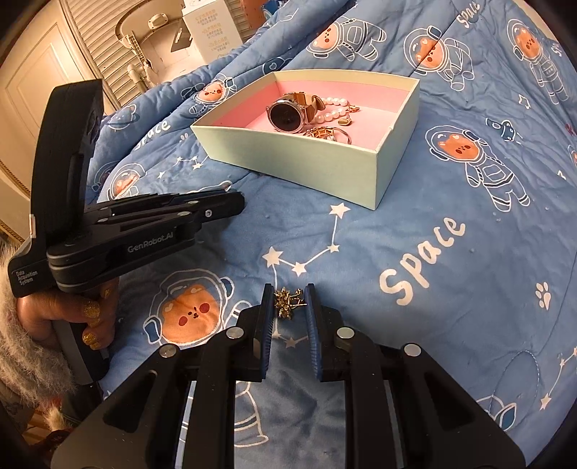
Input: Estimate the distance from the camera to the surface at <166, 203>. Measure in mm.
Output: ~157 millimeters
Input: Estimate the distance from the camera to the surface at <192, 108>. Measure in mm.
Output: ~280 millimeters
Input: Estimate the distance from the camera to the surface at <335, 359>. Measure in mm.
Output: ~69 millimeters
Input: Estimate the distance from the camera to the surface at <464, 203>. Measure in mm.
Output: ~121 millimeters
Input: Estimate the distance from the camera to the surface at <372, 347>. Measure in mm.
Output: ~68 millimeters
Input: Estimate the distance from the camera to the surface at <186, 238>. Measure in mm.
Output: ~110 millimeters
